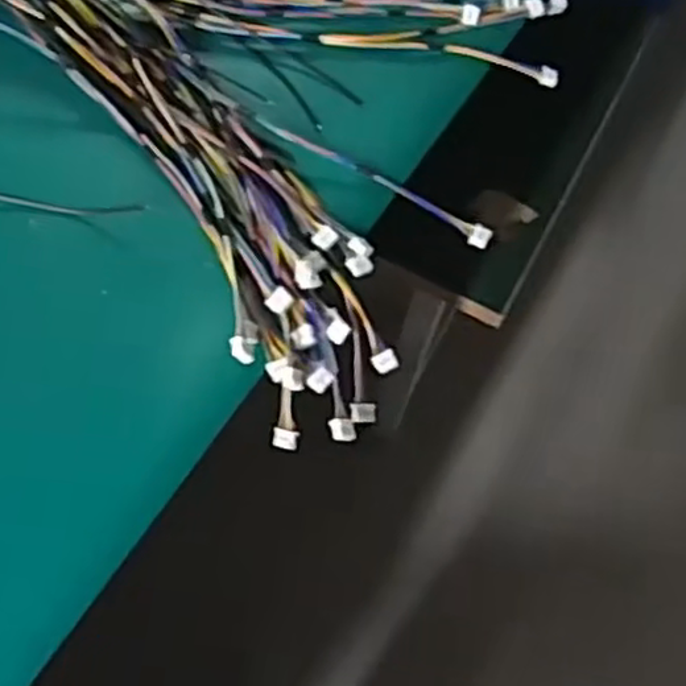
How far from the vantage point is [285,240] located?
388 millimetres

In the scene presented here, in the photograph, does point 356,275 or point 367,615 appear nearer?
point 356,275

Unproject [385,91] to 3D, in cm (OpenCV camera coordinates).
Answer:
(2.2, -13.2, 44.8)

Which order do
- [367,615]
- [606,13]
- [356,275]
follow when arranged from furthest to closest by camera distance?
[367,615] → [606,13] → [356,275]

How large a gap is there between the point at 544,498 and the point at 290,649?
0.38m

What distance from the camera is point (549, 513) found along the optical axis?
1.12 meters

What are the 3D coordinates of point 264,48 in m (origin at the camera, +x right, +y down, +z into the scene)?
(-0.042, -0.155, 0.446)

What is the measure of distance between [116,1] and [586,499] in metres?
0.90

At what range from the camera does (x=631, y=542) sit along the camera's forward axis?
42.84 inches

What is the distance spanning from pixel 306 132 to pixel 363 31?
8.0 centimetres

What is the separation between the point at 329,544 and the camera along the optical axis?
41.13 inches

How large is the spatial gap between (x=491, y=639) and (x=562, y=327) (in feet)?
1.49

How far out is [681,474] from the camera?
1.14 metres

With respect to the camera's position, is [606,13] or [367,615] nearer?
[606,13]

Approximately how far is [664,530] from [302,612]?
1.480ft

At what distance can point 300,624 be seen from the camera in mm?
1015

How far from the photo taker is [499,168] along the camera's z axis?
78.2 centimetres

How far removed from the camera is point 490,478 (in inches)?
45.26

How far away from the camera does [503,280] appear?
0.72 m

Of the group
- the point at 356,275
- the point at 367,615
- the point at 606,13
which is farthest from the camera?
the point at 367,615

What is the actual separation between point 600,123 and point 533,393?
0.51m

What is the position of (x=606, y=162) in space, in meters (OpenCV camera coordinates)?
(0.407, -0.283, 1.367)
